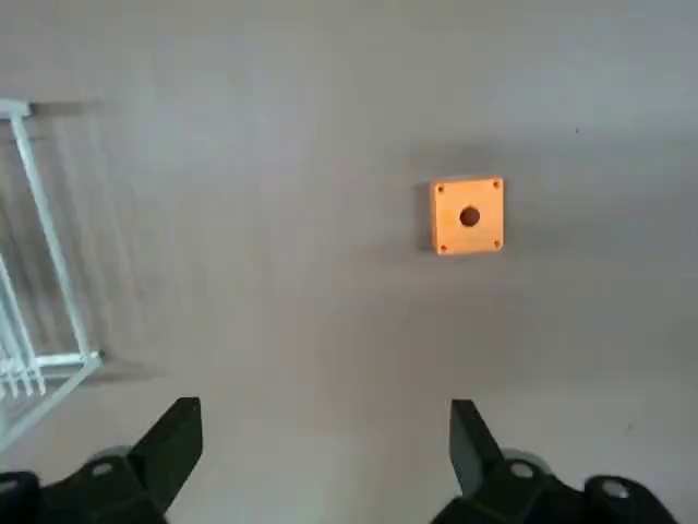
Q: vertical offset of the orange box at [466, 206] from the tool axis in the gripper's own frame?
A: 78 millimetres up
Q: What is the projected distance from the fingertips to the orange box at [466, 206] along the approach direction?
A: 309 millimetres
